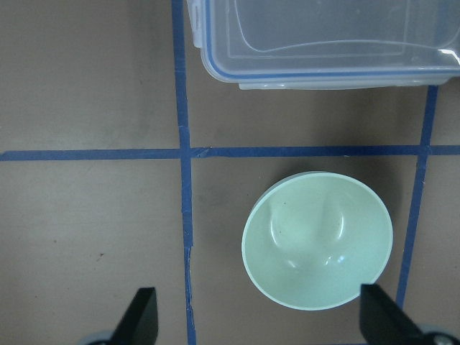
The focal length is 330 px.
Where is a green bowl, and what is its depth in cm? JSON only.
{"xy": [317, 242], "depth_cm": 35.2}
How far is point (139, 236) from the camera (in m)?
0.354
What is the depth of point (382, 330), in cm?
12.4
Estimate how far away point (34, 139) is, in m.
0.324
